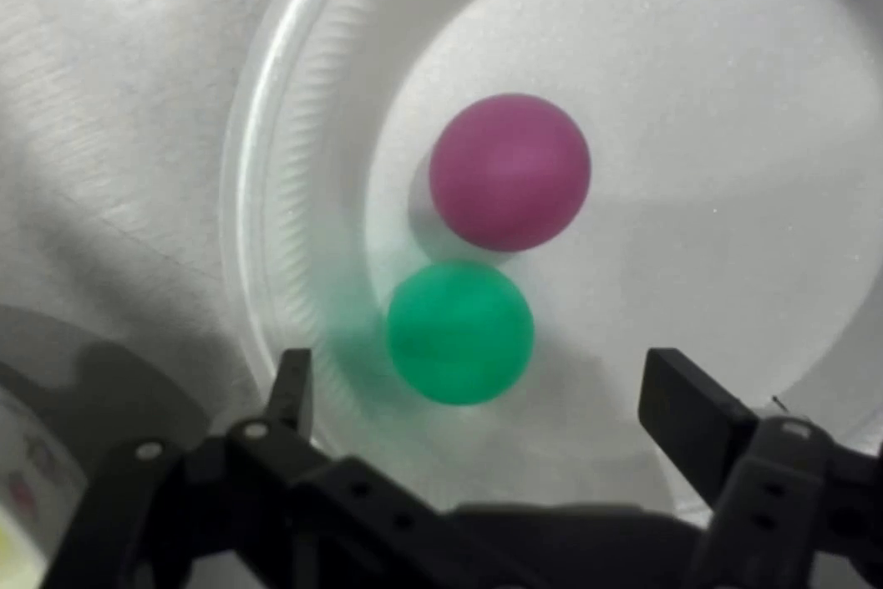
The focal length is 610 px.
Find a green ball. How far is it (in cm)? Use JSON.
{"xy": [462, 322], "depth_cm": 16.2}
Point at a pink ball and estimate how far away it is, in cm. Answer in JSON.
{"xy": [510, 159], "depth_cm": 14.8}
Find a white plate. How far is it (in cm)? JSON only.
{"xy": [718, 84], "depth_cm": 17.4}
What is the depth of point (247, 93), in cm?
15.1
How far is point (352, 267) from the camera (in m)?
0.184
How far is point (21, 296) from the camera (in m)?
0.189
